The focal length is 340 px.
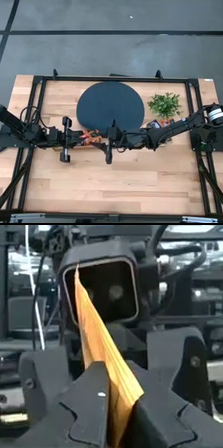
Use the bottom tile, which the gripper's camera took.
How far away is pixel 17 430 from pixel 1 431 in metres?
0.010

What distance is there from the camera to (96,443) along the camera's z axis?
0.060 meters

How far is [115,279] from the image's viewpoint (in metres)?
0.204

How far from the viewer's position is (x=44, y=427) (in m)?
0.064

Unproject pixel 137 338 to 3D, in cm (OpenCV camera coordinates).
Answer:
(1.5, 0.1, 21.1)

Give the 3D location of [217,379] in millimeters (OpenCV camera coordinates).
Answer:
(62, 25, 210)

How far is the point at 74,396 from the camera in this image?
0.257ft

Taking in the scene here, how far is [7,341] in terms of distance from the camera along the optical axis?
41.96 inches

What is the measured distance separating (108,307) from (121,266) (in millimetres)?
27

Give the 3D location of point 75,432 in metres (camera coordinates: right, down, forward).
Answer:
(-0.007, 0.017, 0.062)

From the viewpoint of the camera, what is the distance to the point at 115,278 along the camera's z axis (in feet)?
0.668

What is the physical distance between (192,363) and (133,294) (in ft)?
0.180

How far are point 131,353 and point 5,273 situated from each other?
0.968m

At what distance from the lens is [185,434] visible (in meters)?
0.064

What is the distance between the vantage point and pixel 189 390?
0.592 ft

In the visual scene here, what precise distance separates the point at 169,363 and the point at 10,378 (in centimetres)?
10.0

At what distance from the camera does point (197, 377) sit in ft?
0.608
